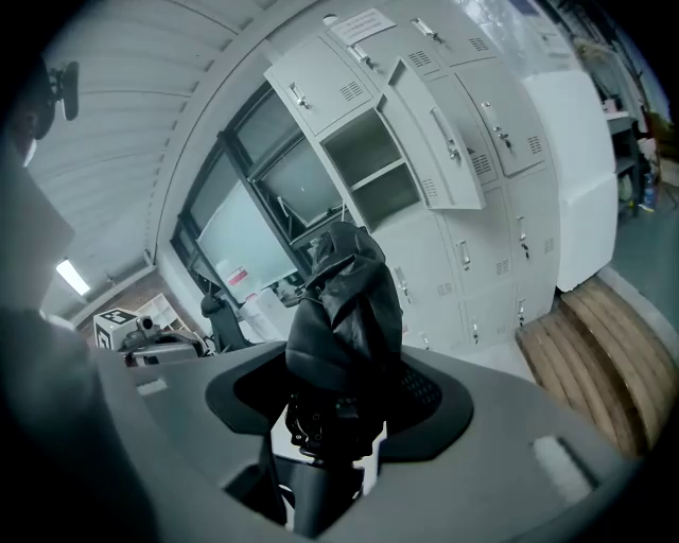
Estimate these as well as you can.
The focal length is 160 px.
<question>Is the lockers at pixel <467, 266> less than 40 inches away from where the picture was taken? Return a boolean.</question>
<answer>true</answer>
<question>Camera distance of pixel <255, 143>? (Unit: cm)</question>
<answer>Roughly 136.6 centimetres.</answer>
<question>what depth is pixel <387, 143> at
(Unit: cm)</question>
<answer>That's 75.7 centimetres.</answer>
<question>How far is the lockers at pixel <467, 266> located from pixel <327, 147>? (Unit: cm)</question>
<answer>Close to 78.6 centimetres.</answer>
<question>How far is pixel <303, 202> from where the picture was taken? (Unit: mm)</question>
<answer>I'd estimate 1576 millimetres.</answer>
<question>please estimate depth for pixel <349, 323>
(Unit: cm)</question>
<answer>I'd estimate 8.8 centimetres.</answer>
